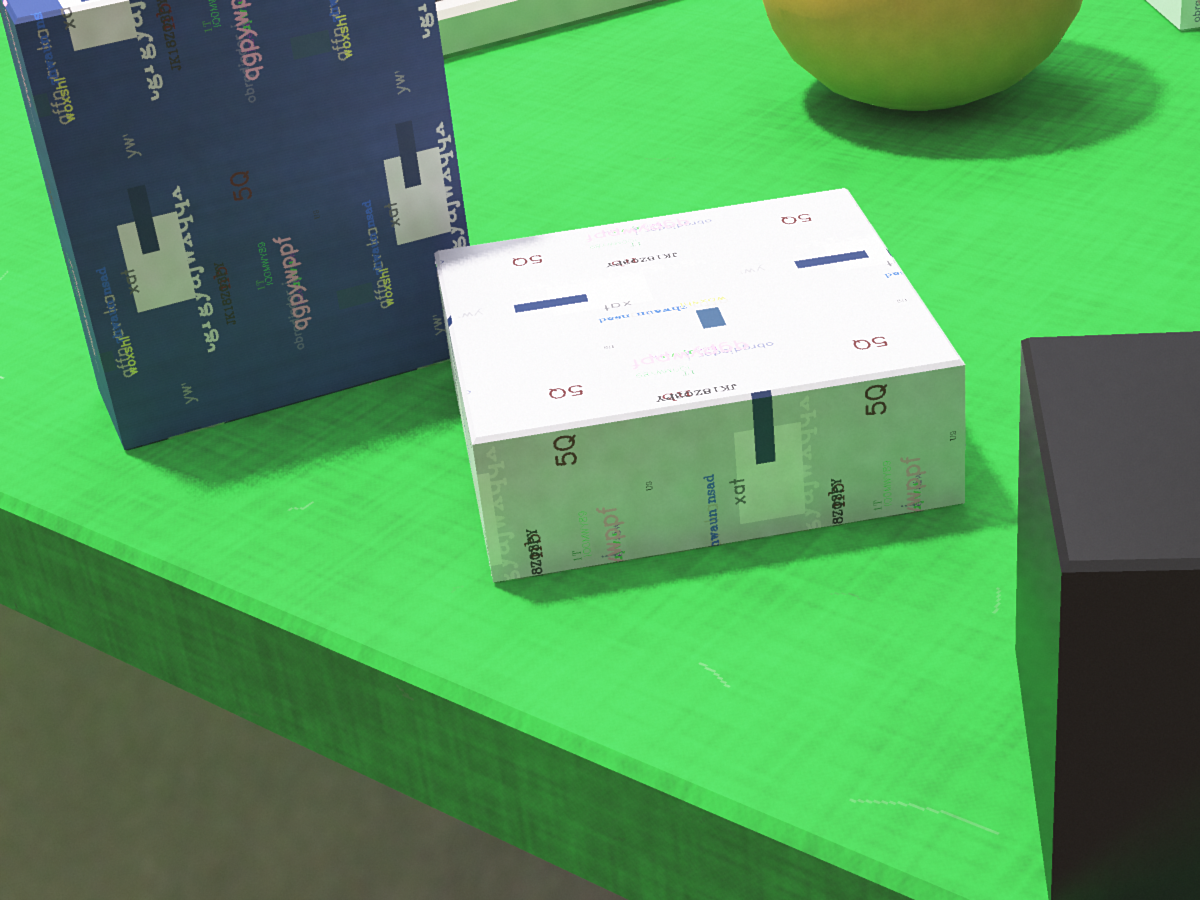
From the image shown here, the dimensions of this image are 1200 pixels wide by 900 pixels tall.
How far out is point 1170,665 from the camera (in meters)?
0.232

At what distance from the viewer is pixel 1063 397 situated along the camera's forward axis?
0.845 feet

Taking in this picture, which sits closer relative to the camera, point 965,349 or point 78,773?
point 965,349

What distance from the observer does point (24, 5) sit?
34.2 centimetres

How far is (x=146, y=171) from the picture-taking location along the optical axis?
35.7cm

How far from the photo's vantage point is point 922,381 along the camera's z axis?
1.061 feet

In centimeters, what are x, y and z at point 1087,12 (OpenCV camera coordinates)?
(13.2, -11.9, 53.5)

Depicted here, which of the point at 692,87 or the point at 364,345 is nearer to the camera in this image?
the point at 364,345

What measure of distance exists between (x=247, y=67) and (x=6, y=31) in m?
0.045

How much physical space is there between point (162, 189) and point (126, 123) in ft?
0.046

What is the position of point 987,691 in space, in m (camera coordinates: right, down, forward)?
(0.058, 0.036, 0.295)

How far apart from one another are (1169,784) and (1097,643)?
0.078 feet

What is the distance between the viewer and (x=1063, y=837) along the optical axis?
0.811 ft

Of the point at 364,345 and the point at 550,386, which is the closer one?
the point at 550,386

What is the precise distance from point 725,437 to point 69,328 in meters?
0.174

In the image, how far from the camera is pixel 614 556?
13.04 inches

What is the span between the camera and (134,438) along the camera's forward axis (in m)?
0.380

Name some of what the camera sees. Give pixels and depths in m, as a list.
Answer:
- box (696,383): 0.324 m
